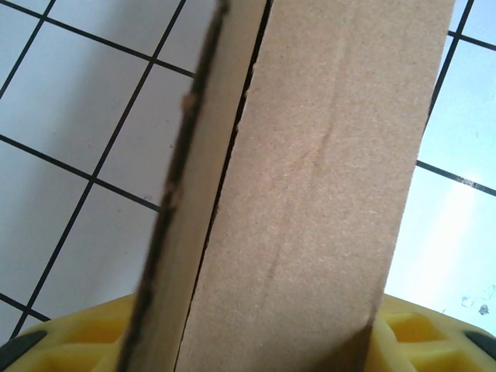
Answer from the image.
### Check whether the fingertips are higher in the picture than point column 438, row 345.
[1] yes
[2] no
1

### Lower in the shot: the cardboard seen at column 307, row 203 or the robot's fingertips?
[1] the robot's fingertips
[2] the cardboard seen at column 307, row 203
1

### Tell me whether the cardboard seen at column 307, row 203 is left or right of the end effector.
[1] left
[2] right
2

